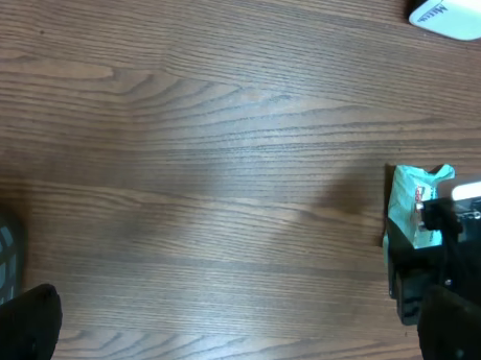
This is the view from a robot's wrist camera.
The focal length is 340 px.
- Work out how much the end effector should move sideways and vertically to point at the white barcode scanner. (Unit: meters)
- 0.230 metres to the right, 0.075 metres up
